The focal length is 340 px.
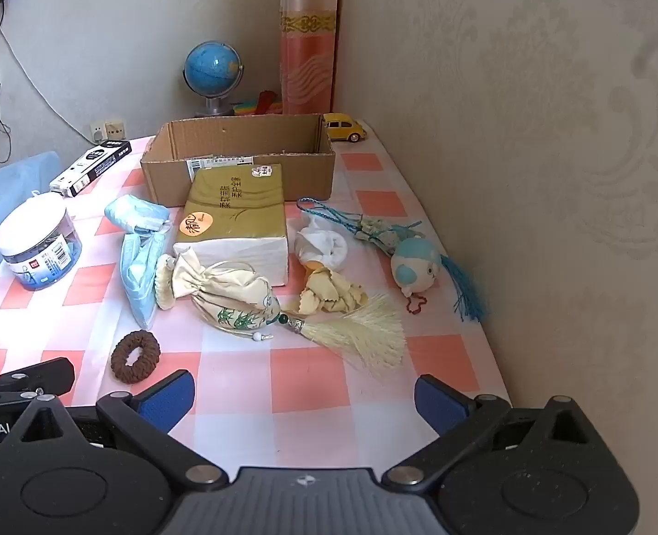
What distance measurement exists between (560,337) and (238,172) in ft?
1.08

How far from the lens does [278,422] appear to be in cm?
21.8

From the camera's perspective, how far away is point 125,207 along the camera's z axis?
286 millimetres

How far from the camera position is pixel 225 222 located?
10.93 inches

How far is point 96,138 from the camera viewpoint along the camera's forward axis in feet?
3.89

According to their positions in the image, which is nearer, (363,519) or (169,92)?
(363,519)

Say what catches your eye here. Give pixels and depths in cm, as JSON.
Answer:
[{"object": "yellow cloth", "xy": [331, 291], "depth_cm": 27.5}, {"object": "gold tissue pack", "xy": [237, 214], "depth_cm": 28.5}, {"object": "brown hair scrunchie", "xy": [135, 356], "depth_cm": 24.3}, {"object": "white sock", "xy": [322, 245], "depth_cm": 30.7}, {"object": "wall", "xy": [547, 211], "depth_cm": 21.7}, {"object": "globe", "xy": [213, 72], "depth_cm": 97.9}]

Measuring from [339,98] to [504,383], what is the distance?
2.732ft

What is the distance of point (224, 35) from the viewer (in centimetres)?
104.6

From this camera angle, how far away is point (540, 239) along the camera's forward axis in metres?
0.23

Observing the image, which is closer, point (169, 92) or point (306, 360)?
point (306, 360)

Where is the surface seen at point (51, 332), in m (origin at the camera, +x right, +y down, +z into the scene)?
(-0.269, 0.057, 0.248)

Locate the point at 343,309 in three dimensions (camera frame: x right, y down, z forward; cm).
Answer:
(1.2, 3.5, 28.9)

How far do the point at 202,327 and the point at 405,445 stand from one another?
0.611ft

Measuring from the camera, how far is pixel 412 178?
1.510ft

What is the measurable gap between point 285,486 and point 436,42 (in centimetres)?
44.9

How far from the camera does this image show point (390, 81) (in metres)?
0.50
